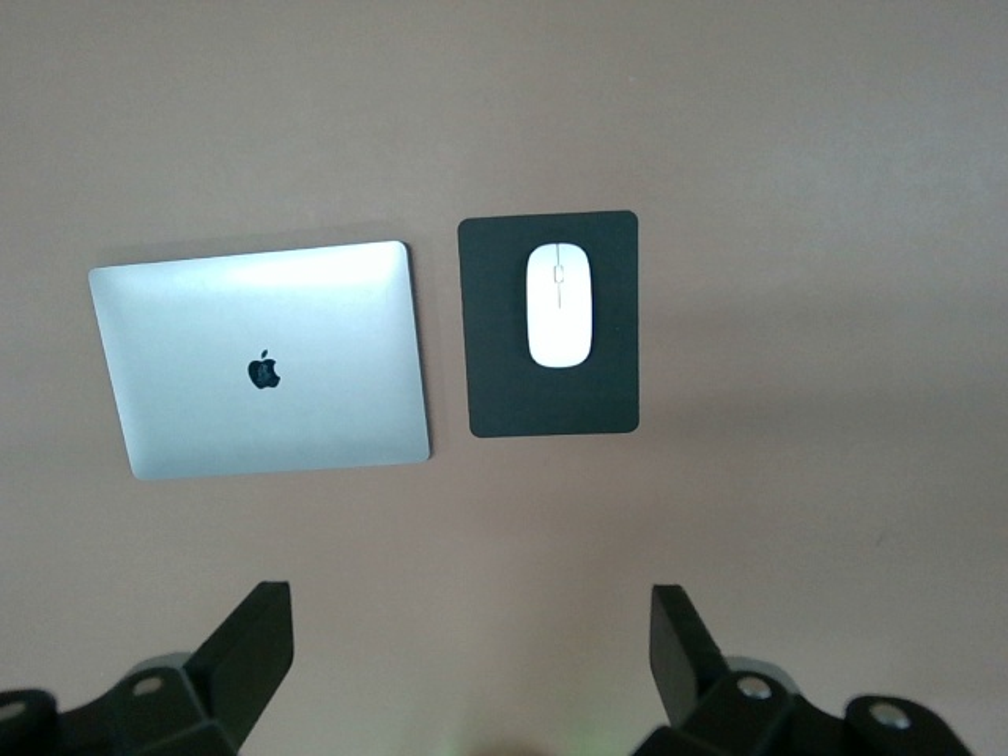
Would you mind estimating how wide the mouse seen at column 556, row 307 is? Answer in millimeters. 61mm, roughly.
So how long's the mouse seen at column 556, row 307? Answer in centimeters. My estimate is 11cm.
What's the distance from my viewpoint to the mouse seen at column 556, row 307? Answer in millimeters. It's about 563mm away.
